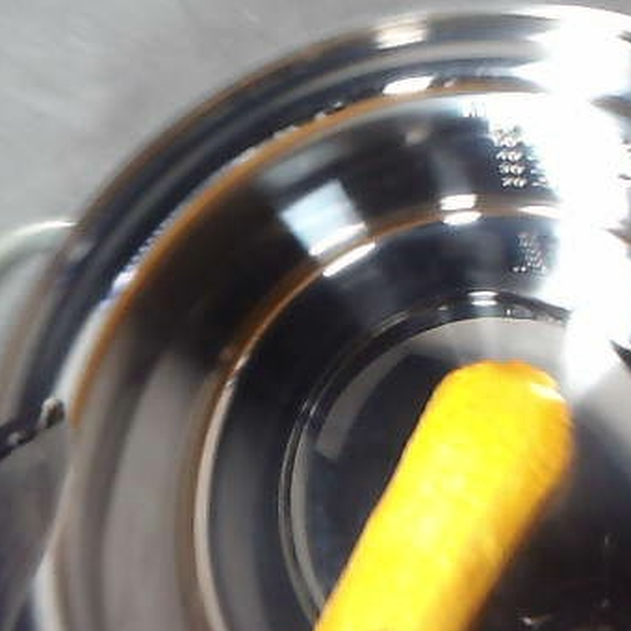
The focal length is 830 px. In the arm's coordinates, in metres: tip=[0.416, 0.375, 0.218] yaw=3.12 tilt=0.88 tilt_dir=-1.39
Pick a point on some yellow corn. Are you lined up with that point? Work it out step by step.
Yellow corn: at (448, 526)
Going straight down, the gripper lands at: (455, 537)
Offset right in the picture ~ -0.001 m
Offset up in the picture ~ 0.003 m
Picture right, in the arm's axes = (cos(yaw), sin(yaw)) = (cos(3.12), sin(3.12)) = (-1.000, 0.022)
Picture up, in the arm's axes = (-sin(yaw), cos(yaw)) = (-0.022, -1.000)
Move = offset right * picture right + offset up * picture up = -0.001 * (-1.000, 0.022) + 0.003 * (-0.022, -1.000) = (0.001, -0.003) m
Target = tip + move = (0.416, 0.375) + (0.001, -0.003) = (0.417, 0.372) m
Length of the move = sqrt(0.001**2 + (-0.003)**2) = 0.003 m
Lined up (within 0.02 m)? 0.003 < 0.02, so yes
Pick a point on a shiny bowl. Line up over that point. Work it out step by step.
Shiny bowl: at (130, 247)
Going straight down, the gripper lands at: (455, 537)
Offset right in the picture ~ -0.084 m
Offset up in the picture ~ 0.075 m
Picture right, in the arm's axes = (cos(yaw), sin(yaw)) = (cos(3.12), sin(3.12)) = (-1.000, 0.022)
Picture up, in the arm's axes = (-sin(yaw), cos(yaw)) = (-0.022, -1.000)
Move = offset right * picture right + offset up * picture up = -0.084 * (-1.000, 0.022) + 0.075 * (-0.022, -1.000) = (0.082, -0.077) m
Target = tip + move = (0.416, 0.375) + (0.082, -0.077) = (0.498, 0.298) m
Length of the move = sqrt(0.082**2 + (-0.077)**2) = 0.112 m
Lined up to begin with (within 0.02 m)? 0.112 >= 0.02, so no
